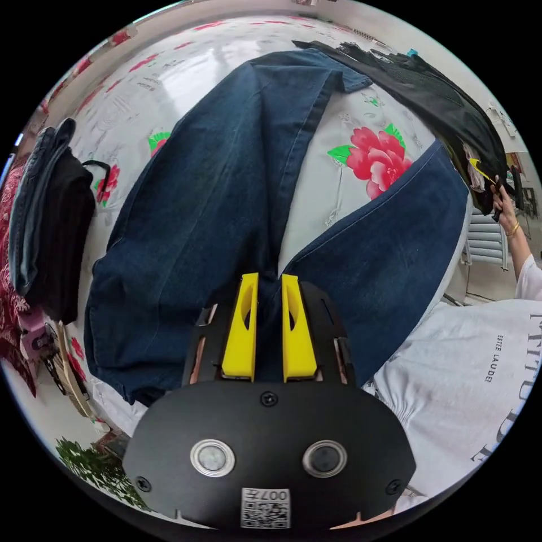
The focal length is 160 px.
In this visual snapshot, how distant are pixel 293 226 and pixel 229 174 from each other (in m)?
0.12

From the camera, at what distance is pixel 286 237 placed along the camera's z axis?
0.729 ft

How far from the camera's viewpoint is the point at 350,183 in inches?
8.72

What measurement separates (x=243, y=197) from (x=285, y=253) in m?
0.10

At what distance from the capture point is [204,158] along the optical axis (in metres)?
0.17

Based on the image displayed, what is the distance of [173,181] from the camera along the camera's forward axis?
0.17 m

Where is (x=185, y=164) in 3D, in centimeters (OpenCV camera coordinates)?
(-12.5, -15.4, 16.8)

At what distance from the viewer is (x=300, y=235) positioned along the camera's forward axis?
22.4cm

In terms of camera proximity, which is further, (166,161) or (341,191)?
(341,191)

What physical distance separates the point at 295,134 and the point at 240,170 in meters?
0.12

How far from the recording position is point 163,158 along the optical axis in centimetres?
16.0

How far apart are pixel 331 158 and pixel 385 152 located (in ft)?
0.45

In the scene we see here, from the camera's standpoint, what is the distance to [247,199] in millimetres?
193

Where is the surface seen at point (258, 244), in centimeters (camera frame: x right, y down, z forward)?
(-2.1, -4.0, 20.7)

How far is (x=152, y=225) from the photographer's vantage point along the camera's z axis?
17.3 centimetres

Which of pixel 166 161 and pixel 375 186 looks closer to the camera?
pixel 166 161

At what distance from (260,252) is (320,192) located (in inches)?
5.19

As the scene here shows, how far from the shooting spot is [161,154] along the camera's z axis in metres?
0.16

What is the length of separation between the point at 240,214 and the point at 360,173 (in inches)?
8.63

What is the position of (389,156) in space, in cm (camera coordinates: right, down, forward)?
(23.4, -24.3, 21.6)
